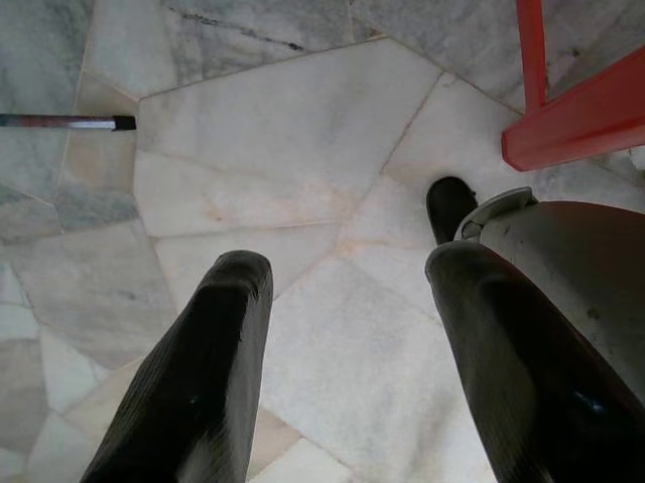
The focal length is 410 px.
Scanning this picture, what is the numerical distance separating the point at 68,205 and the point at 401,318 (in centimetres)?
63.8

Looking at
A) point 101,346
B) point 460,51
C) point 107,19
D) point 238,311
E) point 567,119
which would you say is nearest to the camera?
point 238,311

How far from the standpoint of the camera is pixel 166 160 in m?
0.691

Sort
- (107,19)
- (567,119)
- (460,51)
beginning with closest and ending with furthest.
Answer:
(567,119) → (460,51) → (107,19)

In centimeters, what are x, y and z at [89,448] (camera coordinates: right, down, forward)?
(-51.3, 44.9, 88.2)

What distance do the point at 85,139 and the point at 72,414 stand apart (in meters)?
0.587

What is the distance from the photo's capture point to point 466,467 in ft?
2.240

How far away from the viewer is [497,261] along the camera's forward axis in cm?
8.5

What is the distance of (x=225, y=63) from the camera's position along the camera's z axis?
0.637m

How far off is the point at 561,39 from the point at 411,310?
435 mm

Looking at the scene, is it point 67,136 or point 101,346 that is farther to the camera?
point 101,346

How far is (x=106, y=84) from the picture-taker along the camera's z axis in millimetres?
689

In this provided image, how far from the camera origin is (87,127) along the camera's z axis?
2.115 ft

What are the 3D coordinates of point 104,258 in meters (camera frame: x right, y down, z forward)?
(-0.414, 0.032, 0.762)

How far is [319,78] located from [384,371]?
478 millimetres

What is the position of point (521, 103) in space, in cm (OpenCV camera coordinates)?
(27.3, -19.3, 57.0)

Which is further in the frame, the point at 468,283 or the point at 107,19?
the point at 107,19

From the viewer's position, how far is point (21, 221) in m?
0.795

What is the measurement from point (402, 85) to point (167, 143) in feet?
1.286

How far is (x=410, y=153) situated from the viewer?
0.611 m

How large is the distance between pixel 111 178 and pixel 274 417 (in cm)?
51.8

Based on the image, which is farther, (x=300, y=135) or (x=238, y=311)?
(x=300, y=135)

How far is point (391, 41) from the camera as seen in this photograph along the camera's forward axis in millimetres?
586
